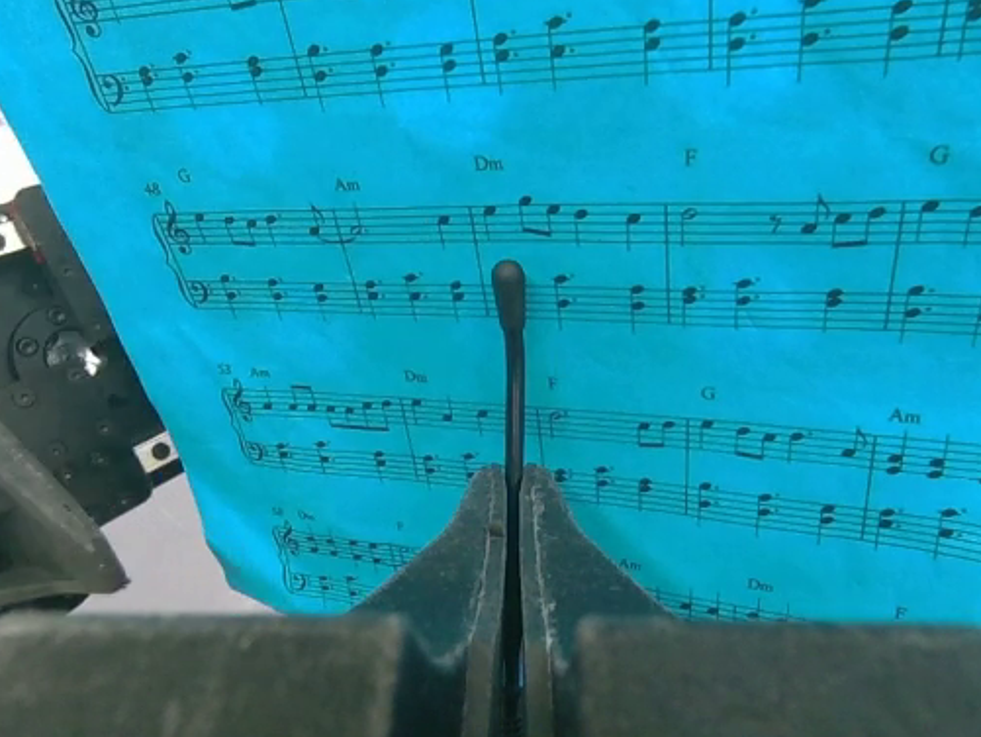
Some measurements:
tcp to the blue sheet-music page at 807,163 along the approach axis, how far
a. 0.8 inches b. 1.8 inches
a.
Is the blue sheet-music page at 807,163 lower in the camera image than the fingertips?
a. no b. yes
a.
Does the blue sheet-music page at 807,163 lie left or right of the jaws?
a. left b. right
b.
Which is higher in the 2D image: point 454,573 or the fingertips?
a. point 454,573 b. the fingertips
b.
